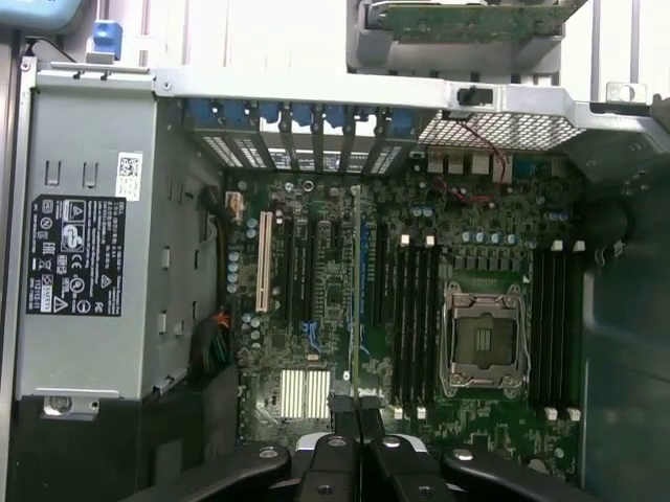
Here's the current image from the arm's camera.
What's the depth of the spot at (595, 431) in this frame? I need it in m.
0.351
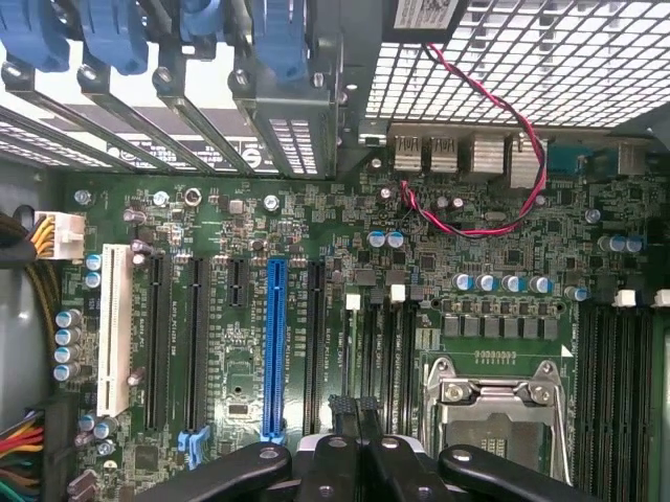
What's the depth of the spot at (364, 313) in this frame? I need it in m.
0.218
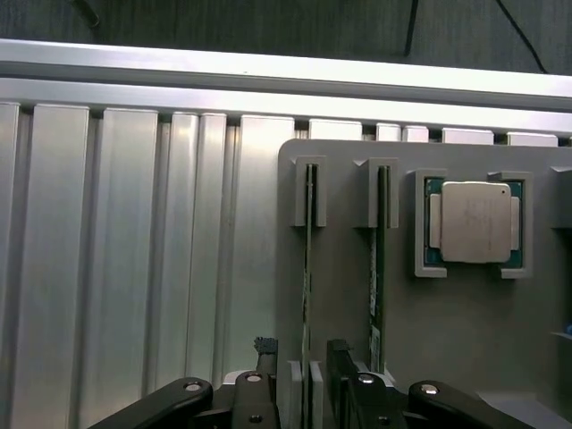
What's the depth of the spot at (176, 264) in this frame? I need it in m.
0.201
